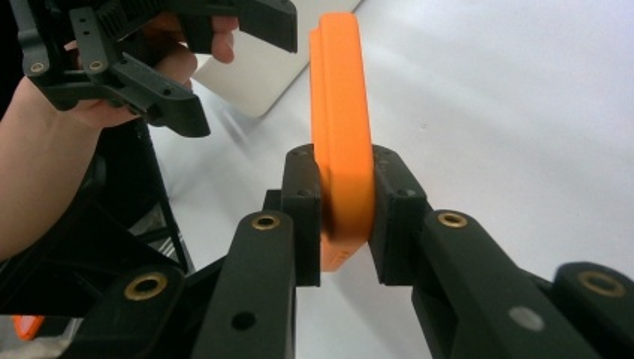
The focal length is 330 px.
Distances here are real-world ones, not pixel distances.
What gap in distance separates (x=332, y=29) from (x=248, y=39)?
8.58 inches

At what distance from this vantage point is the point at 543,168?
19.5 centimetres

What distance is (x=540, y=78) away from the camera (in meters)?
0.219

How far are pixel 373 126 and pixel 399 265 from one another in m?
0.209

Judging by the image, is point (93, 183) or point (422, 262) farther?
point (93, 183)

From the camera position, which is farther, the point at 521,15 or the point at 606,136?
the point at 521,15

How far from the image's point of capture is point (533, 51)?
229 mm

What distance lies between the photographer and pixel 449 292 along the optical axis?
0.062 meters

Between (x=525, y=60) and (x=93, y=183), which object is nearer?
(x=525, y=60)

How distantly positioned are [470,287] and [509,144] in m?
0.192

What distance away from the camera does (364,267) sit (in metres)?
0.234

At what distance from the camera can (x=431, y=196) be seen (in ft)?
0.748

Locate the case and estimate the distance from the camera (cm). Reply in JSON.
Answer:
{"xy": [343, 141], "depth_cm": 10.1}

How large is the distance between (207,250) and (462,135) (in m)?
0.265

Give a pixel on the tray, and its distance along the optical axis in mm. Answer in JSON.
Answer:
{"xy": [260, 83], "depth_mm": 339}

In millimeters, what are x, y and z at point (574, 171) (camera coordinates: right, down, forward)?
(150, -5, 186)

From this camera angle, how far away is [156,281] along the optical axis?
2.45 inches

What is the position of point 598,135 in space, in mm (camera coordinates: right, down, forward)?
(164, -26, 187)

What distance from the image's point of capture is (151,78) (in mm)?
124
